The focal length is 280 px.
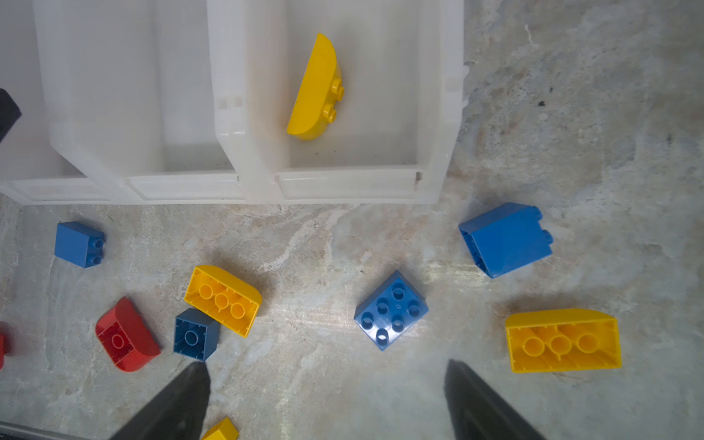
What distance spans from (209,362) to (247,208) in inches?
5.81

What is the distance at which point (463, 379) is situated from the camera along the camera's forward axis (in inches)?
3.41

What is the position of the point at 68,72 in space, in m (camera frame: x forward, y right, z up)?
(0.164, -0.180, 0.087)

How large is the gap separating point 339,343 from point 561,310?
170 mm

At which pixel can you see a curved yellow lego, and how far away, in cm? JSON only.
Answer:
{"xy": [316, 90], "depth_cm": 18.7}

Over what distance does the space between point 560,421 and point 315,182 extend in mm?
253

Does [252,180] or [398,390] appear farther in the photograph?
[398,390]

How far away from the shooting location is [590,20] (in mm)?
194

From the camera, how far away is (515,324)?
203mm

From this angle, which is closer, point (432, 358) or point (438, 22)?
point (438, 22)

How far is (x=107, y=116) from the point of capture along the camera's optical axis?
187 millimetres

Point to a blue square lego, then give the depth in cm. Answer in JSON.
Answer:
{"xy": [391, 309], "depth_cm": 21.4}

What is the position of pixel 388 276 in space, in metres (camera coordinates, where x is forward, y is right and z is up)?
(0.232, 0.028, -0.043)

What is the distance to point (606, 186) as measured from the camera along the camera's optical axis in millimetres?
204

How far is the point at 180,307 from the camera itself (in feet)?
0.853

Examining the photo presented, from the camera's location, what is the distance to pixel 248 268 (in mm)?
246

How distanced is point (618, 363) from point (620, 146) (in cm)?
13.4

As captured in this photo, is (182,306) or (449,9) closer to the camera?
(449,9)

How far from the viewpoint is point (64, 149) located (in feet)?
0.561
